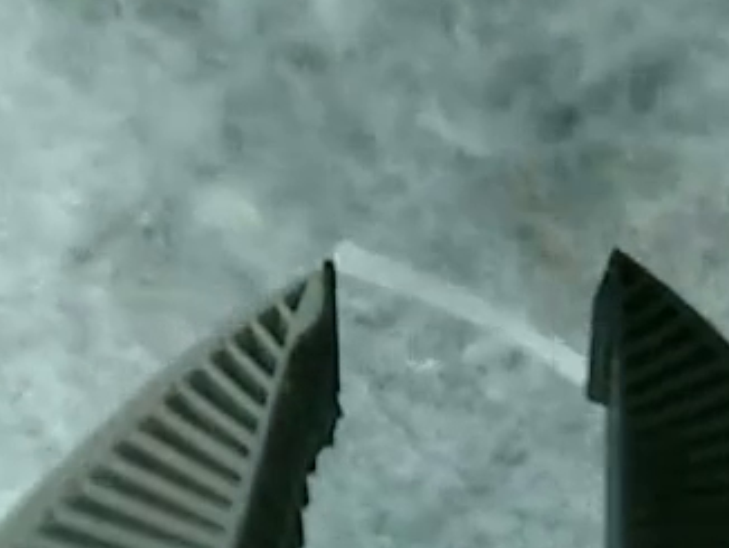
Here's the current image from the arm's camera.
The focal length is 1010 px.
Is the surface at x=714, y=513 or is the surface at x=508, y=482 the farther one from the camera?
The surface at x=508, y=482.
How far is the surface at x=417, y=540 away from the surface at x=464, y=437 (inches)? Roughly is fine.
1 inch.
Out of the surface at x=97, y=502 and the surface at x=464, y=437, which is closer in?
The surface at x=97, y=502.
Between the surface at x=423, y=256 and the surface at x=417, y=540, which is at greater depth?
The surface at x=417, y=540.
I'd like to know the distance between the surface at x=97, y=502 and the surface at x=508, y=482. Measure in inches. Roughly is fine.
3 inches.
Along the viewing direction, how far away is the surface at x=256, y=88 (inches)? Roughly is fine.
5 inches.
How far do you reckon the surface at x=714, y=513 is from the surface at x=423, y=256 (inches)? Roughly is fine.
2 inches.
